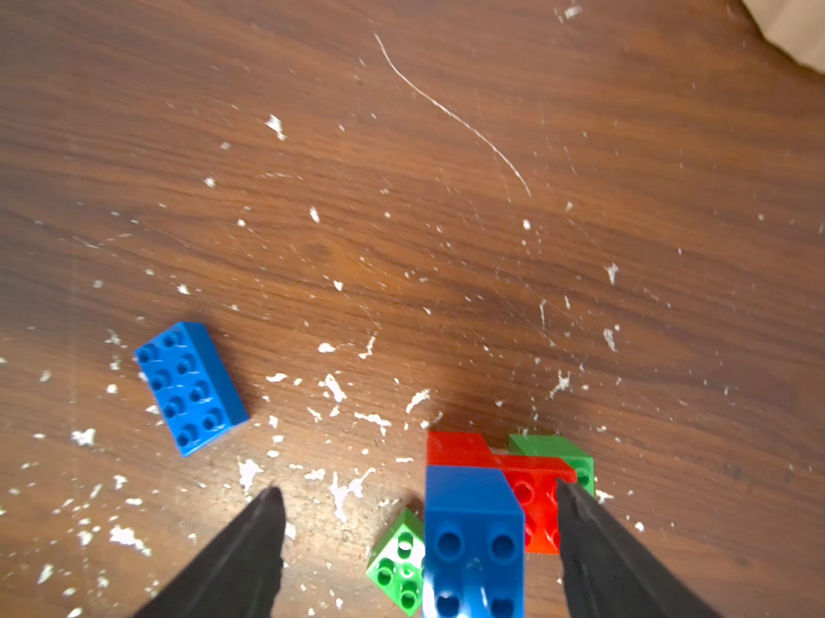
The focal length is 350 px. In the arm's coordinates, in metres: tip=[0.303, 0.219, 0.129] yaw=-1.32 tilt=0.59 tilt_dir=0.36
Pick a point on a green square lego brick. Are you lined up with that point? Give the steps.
Green square lego brick: pixel (525, 445)
Spot straight below the gripper: (424, 432)
Gap right in the picture ≈ 0.053 m
Gap up in the picture ≈ -0.003 m
Picture right, in the arm's axes = (cos(yaw), sin(yaw)) = (cos(-1.32), sin(-1.32)) = (0.248, -0.969)
Picture up, in the arm's axes = (-sin(yaw), cos(yaw)) = (0.969, 0.248)
Move = gap right × picture right + gap up × picture up = 0.053 × (0.248, -0.969) + (-0.003) × (0.969, 0.248) = (0.010, -0.052) m
Goal = tip + move = (0.303, 0.219) + (0.010, -0.052) = (0.313, 0.167) m
Distance to move = √(0.010² + (-0.052)²) = 0.053 m
Lined up (within 0.02 m)? 0.053 ≥ 0.02, so no
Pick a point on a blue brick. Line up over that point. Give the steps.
Blue brick: pixel (202, 410)
Spot straight below the gripper: (424, 432)
Gap right in the picture ≈ -0.123 m
Gap up in the picture ≈ 0.010 m
Picture right, in the arm's axes = (cos(yaw), sin(yaw)) = (cos(-1.32), sin(-1.32)) = (0.248, -0.969)
Picture up, in the arm's axes = (-sin(yaw), cos(yaw)) = (0.969, 0.248)
Move = gap right × picture right + gap up × picture up = -0.123 × (0.248, -0.969) + 0.010 × (0.969, 0.248) = (-0.021, 0.122) m
Goal = tip + move = (0.303, 0.219) + (-0.021, 0.122) = (0.282, 0.341) m
Distance to move = √((-0.021)² + 0.122²) = 0.124 m
Lined up to begin with (within 0.02 m)? 0.124 ≥ 0.02, so no
